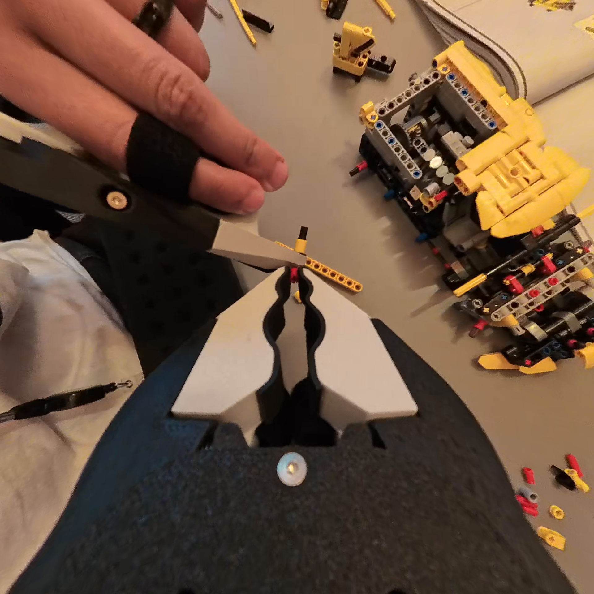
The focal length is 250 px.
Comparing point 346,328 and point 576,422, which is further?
point 576,422

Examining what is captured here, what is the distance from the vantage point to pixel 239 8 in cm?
25.5

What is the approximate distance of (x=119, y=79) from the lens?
0.08 m

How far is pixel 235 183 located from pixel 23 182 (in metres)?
0.07

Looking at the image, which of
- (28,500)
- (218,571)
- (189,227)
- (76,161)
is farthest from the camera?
(28,500)

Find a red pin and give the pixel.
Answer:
[293,278]

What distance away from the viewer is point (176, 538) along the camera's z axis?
1.62 inches

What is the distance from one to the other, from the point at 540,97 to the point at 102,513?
35.7 cm

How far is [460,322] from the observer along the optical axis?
0.692ft

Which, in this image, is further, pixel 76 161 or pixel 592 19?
pixel 592 19

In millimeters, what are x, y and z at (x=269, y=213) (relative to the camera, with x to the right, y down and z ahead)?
(-25, -78, 232)

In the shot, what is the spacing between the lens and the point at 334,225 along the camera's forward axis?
0.23m

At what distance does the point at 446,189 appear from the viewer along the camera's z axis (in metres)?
0.17

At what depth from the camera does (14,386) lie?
0.592 feet

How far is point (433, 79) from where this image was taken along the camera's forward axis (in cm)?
18.8

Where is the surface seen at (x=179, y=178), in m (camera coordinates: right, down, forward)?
(-0.044, -0.045, 0.094)

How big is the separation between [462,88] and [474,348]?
201 mm

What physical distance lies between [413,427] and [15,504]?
25.4 cm
